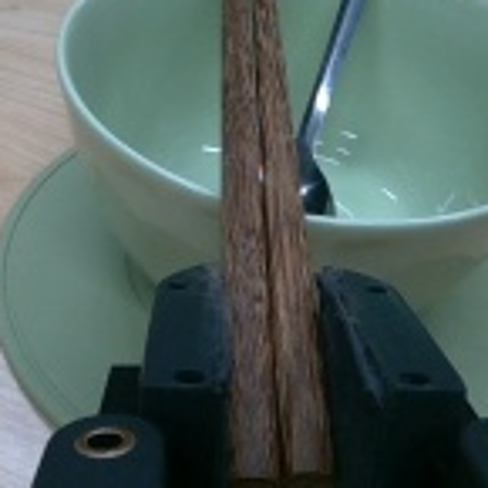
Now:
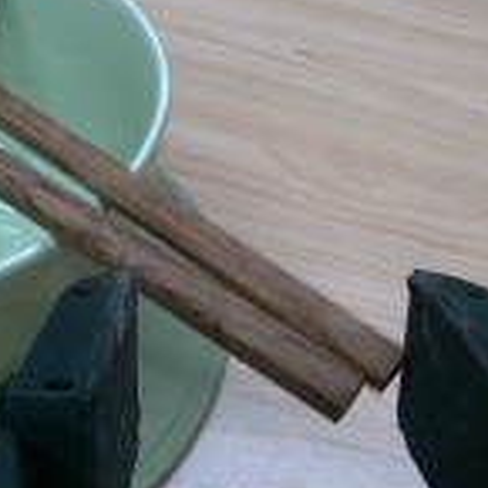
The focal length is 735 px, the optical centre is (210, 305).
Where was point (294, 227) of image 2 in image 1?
out of view
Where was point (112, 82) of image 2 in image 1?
[475, 83]
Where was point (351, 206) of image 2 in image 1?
out of view
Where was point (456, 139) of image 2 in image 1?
out of view
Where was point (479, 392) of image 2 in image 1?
on the gripper
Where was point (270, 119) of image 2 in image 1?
out of view
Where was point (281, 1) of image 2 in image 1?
out of view
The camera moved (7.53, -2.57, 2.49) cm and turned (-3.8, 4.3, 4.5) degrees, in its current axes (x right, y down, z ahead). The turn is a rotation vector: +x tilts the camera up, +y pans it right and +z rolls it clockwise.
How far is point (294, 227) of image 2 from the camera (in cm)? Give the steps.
In image 1: out of view, so can't triangulate
Depth by eye: about 22.3 cm
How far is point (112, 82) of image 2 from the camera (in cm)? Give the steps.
In image 1: (475, 83)
Lens distortion: small
Without the rotation = (475, 83) rotated by (3.8, -4.3, -4.5) degrees = (400, 16)
Parallax in x = 400 - 112 = 288 px
Pixels from centre = 400 - 210 = 190 px
Depth = (focal length * move right - pixels from centre * move ahead) / parallax = (735 * 7.53 - 190 * 2.49) / 288 = (5534.55 - 473.1) / 288 = 5061.45 / 288 = 17.6 cm
